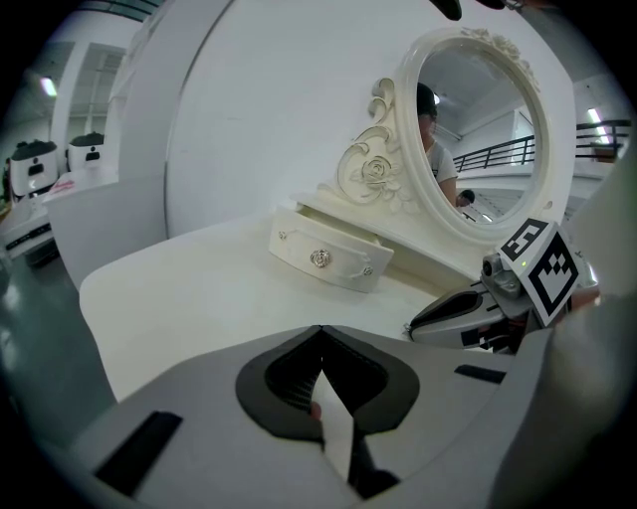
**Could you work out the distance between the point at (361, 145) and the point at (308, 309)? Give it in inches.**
13.3 inches

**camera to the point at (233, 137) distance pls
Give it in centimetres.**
37.4 centimetres

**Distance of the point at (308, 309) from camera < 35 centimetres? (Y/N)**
Y

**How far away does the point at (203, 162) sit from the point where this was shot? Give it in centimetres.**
43.1 centimetres

